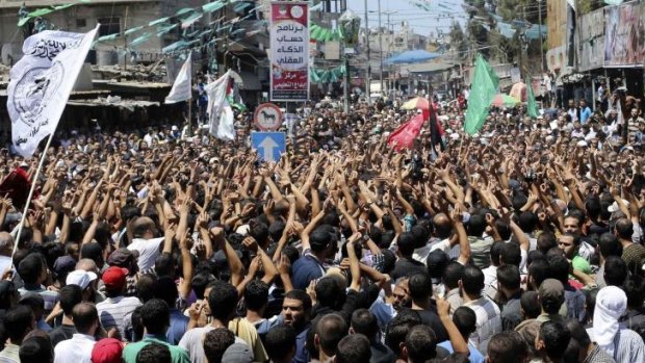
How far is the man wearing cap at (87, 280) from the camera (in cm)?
701.6
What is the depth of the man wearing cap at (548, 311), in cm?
623.0
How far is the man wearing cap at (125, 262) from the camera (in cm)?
739.8
